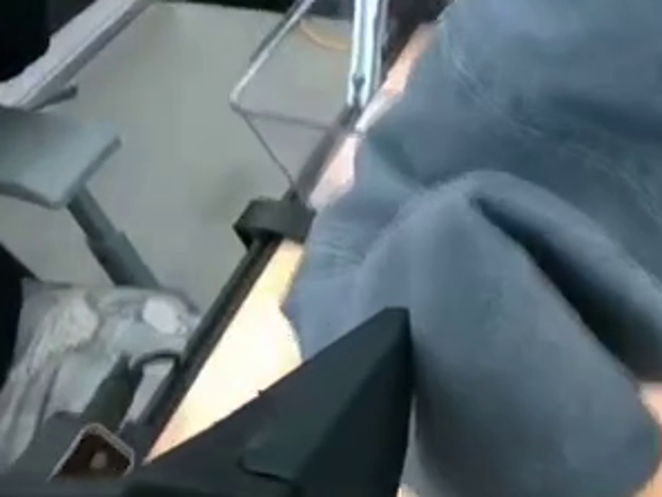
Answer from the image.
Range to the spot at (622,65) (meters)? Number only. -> 0.122
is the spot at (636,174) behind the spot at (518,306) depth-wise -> Yes
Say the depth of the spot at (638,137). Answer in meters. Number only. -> 0.126
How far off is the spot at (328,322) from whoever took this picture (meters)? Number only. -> 0.133
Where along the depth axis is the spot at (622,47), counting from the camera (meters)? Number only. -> 0.121
